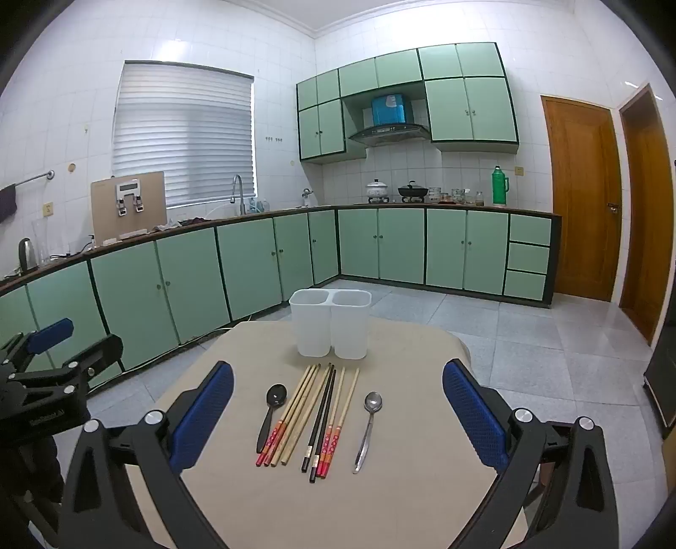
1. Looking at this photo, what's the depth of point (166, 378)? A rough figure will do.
About 1.2m
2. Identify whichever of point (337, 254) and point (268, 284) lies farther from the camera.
Point (337, 254)
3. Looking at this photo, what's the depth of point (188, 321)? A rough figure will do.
About 1.5m
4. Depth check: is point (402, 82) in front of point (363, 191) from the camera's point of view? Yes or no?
Yes
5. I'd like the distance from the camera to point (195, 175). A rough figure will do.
About 1.8m
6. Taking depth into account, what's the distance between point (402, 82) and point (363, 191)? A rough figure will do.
About 1.4m
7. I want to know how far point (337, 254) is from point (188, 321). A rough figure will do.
About 1.7m
